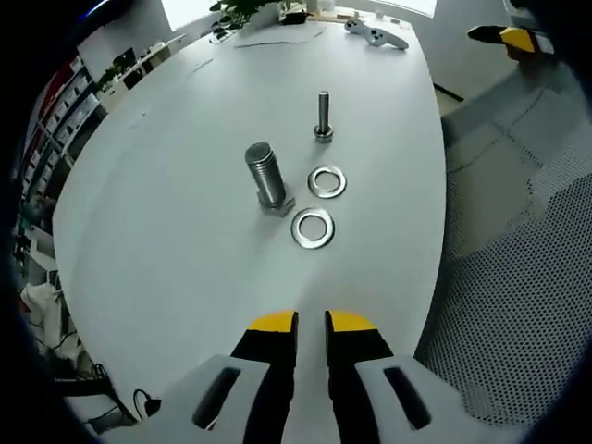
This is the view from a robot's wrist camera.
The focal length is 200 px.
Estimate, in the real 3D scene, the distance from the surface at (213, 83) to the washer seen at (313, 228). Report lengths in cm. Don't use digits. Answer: Thirty-six centimetres.
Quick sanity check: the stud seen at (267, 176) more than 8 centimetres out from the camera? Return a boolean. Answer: True
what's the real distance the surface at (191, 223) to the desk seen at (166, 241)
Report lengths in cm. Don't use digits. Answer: Four centimetres.
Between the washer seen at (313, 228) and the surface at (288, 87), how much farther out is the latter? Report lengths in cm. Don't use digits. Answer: Eight centimetres.
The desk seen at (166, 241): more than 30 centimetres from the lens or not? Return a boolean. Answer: False
